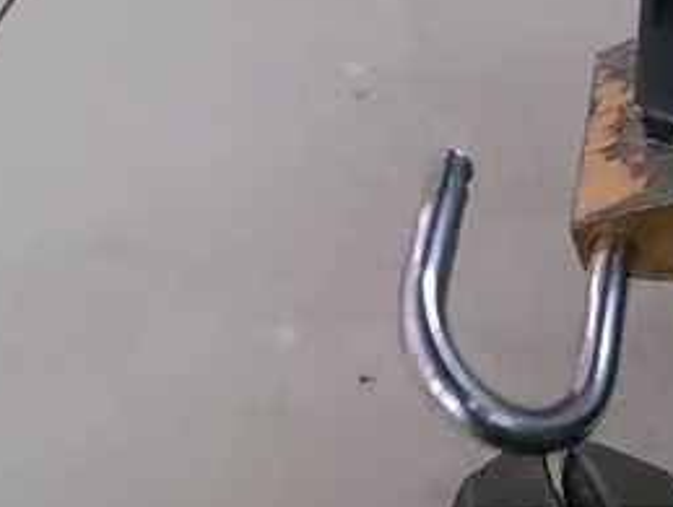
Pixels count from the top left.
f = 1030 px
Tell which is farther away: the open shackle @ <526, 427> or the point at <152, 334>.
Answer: point at <152, 334>
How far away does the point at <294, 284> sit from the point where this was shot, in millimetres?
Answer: 213
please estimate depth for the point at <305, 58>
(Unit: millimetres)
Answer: 270
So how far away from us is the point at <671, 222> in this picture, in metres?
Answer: 0.092
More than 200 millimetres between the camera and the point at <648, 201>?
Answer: nope
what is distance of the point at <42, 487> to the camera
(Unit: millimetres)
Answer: 185
